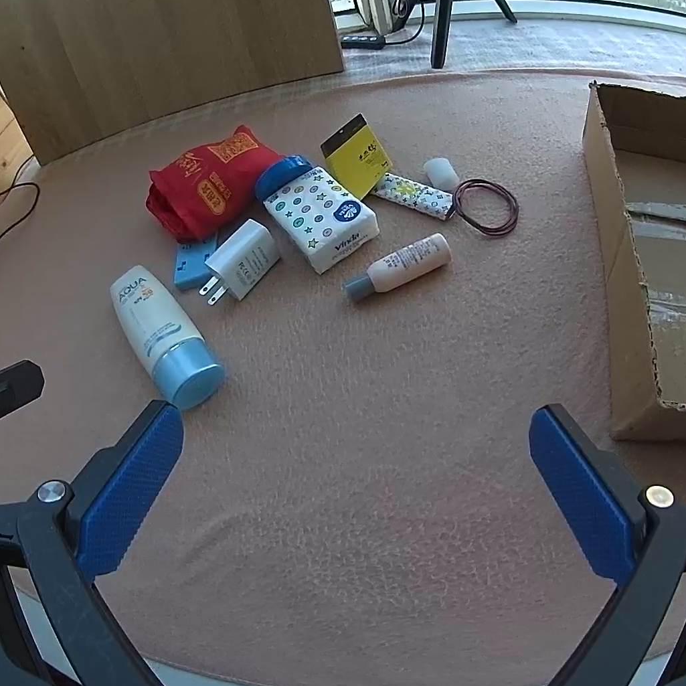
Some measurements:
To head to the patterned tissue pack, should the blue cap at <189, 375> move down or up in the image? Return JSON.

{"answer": "up"}

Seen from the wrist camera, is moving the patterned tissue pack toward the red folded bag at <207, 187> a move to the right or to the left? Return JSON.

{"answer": "left"}

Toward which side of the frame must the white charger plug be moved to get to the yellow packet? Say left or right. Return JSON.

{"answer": "right"}

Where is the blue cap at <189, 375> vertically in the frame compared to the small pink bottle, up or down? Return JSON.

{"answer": "down"}

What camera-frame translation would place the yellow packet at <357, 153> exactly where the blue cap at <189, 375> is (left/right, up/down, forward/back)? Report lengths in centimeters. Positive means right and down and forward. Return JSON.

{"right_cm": -10.3, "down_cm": 16.5, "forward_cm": -10.0}

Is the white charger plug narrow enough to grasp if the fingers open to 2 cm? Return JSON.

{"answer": false}

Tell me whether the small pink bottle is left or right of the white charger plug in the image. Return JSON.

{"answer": "right"}

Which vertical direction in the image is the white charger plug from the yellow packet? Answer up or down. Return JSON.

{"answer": "down"}

